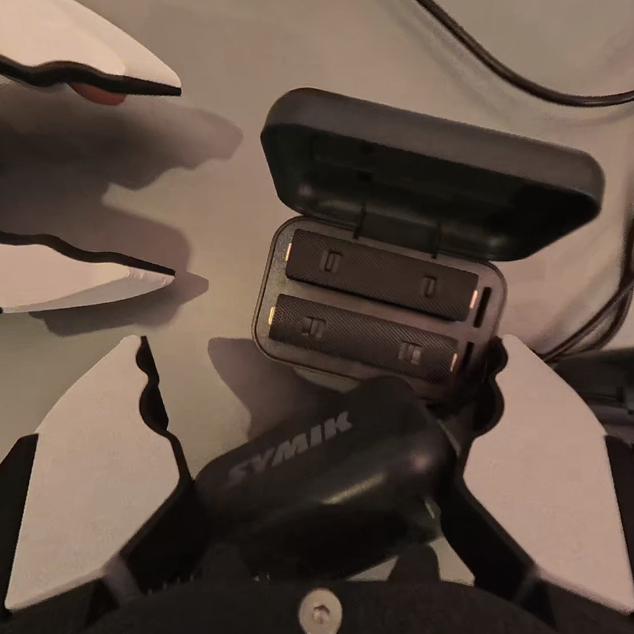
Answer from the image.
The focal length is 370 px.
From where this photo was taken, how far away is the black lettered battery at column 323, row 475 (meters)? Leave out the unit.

0.08

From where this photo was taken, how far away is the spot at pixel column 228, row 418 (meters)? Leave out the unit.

0.17

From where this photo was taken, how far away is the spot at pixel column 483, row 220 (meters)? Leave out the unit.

0.10

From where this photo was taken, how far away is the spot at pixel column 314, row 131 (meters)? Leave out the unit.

0.08

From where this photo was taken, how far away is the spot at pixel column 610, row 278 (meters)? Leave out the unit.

0.16

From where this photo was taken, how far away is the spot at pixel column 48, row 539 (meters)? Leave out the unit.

0.06

